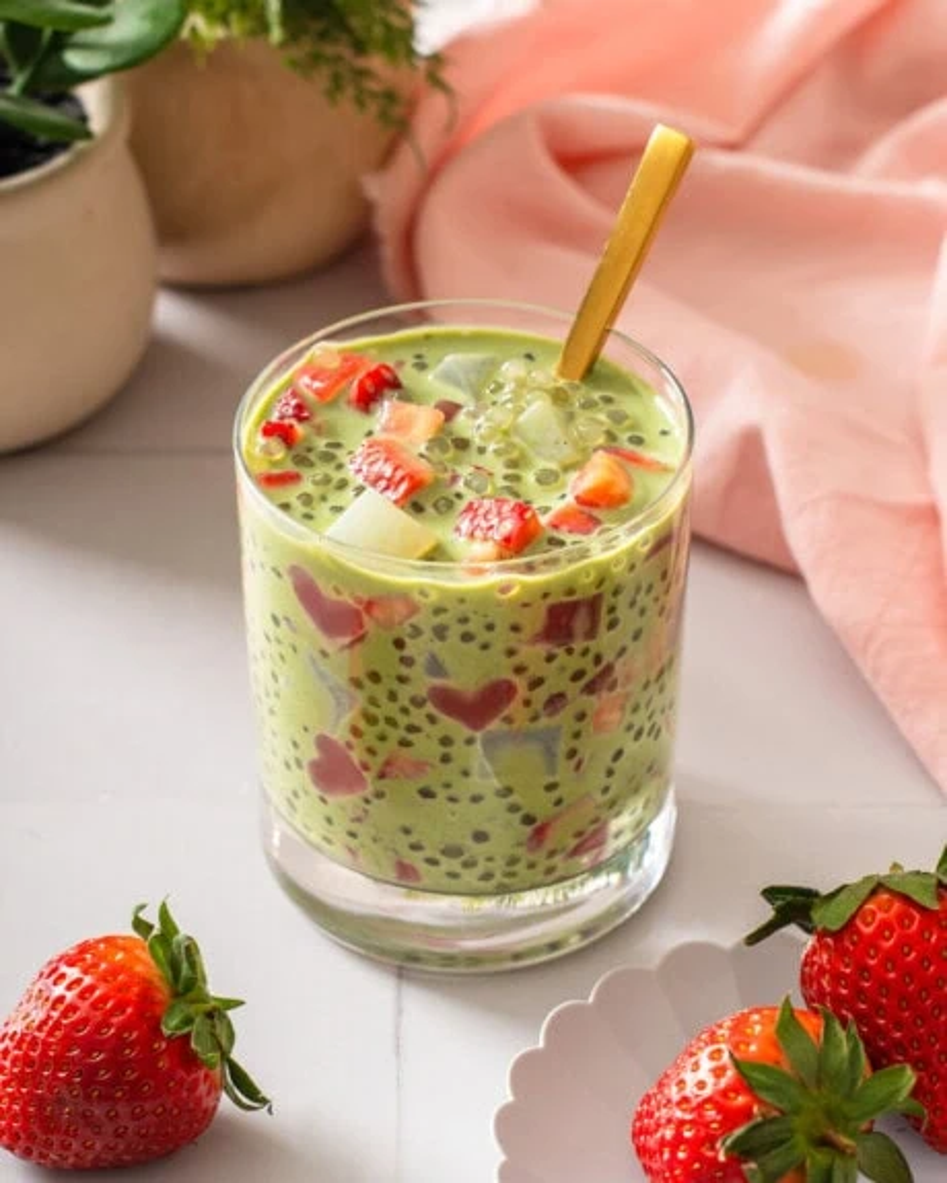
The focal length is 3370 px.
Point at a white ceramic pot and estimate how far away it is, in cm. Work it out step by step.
Location: (248, 165)
Endpoints: (141, 68), (342, 249)
Apparent size = √((342 - 141)² + (249 - 68)²) = 270 px
Actual size ≈ 6.4 cm
Distance from the camera = focal length · actual size / apparent size = 3370 · 6.4 / 270 = 79.9 cm
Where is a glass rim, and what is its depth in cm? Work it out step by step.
Location: (462, 564)
Endpoints: (231, 437), (688, 474)
Apparent size = √((688 - 231)² + (474 - 437)²) = 458 px
Actual size ≈ 8.0 cm
Distance from the camera = focal length · actual size / apparent size = 3370 · 8.0 / 458 = 58.9 cm
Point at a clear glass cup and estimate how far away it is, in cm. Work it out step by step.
Location: (470, 708)
Endpoints: (464, 968), (476, 301)
Apparent size = √((476 - 464)² + (968 - 301)²) = 667 px
Actual size ≈ 12.1 cm
Distance from the camera = focal length · actual size / apparent size = 3370 · 12.1 / 667 = 61.1 cm
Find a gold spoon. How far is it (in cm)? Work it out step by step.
Location: (626, 247)
Endpoints: (567, 379), (678, 132)
Apparent size = √((678 - 567)² + (379 - 132)²) = 271 px
Actual size ≈ 4.9 cm
Distance from the camera = focal length · actual size / apparent size = 3370 · 4.9 / 271 = 60.9 cm
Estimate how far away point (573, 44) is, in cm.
81.6
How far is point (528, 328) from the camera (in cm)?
65.9
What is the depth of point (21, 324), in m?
0.741
